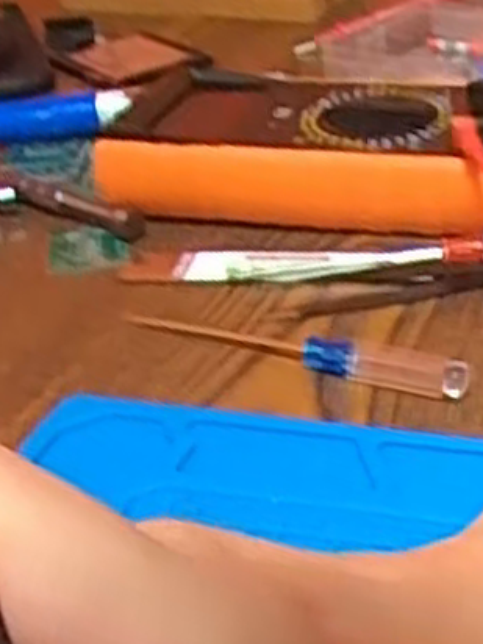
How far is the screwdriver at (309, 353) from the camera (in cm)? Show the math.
Edge pixels: (128, 315), (469, 383)
True size across the view ≈ 10.9 cm
Apparent size = √((469 - 128)² + (383 - 315)²) = 348 px
Focal length ≈ 1200 px
Depth = focal length · true size / apparent size = 1200 · 10.9 / 348 = 37.6 cm
